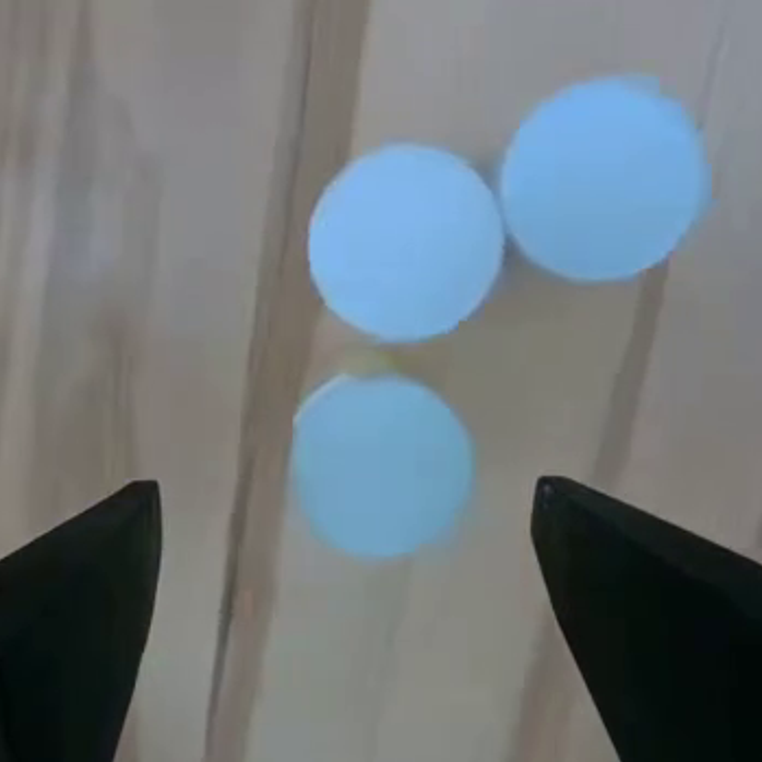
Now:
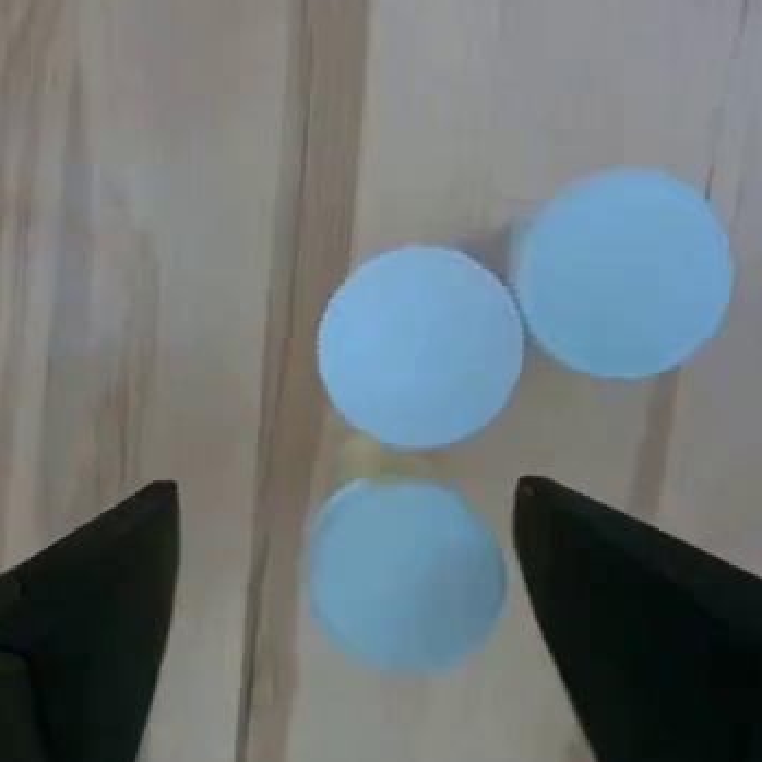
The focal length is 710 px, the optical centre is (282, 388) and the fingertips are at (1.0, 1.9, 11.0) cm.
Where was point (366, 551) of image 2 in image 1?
[348, 441]
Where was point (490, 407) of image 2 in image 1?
[468, 302]
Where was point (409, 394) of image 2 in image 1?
[395, 286]
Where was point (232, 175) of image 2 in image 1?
[235, 89]
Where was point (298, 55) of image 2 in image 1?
out of view
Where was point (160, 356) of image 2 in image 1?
[157, 278]
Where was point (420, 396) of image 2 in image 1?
[403, 289]
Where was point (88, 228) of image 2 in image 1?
[91, 142]
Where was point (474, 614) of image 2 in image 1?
[449, 504]
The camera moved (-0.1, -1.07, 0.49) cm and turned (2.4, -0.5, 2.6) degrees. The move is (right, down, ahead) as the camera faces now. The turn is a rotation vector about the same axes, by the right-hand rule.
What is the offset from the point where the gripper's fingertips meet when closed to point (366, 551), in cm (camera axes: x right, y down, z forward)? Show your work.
In image 1: (348, 441)
Lens distortion: small
Without the rotation = (348, 441) rotated by (-2.4, 0.5, -2.6) degrees = (358, 468)
Shift in y = 468 - 551 = -83 px
Pixels from centre = 468 - 388 = 80 px
Depth = (focal length · move down - pixels from centre · move ahead) / shift = (710 · (-1.07) - 80 · 0.49) / (-83) = (-759.7 - 39.2) / (-83) = -798.9 / (-83) = 9.6 cm
Right of the camera = (x - centre x) · depth / focal length = (366 - 282) · 9.6 / 710 = 1.1 cm
Down from the camera = (y - centre y) · depth / focal length = (551 - 388) · 9.6 / 710 = 2.2 cm
Offset = (right, down, depth) - fingertips = (1.1, 2.2, 9.6) - (1.0, 1.9, 11.0) = (0.1, 0.3, -1.4) cm
If I closed now, would that point be between the fingertips? yes
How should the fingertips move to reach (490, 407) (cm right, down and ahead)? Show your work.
In image 1: (468, 302)
Lens distortion: small
Without the rotation = (468, 302) rotated by (-2.4, 0.5, -2.6) degrees = (470, 323)
Shift in y = 323 - 407 = -84 px
Pixels from centre = 323 - 388 = -65 px
Depth = (focal length · move down - pixels from centre · move ahead) / shift = (710 · (-1.07) - (-65) · 0.49) / (-84) = (-759.7 - (-31.85)) / (-84) = -727.85 / (-84) = 8.7 cm
Right of the camera = (x - centre x) · depth / focal length = (490 - 282) · 8.7 / 710 = 2.5 cm
Down from the camera = (y - centre y) · depth / focal length = (407 - 388) · 8.7 / 710 = 0.2 cm
Offset = (right, down, depth) - fingertips = (2.5, 0.2, 8.7) - (1.0, 1.9, 11.0) = (1.5, -1.7, -2.3) cm
If I closed now, would that point be between the fingertips? no
